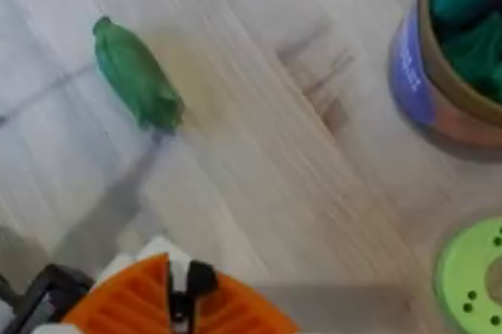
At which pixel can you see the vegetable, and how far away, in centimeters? (138, 74), 38 centimeters
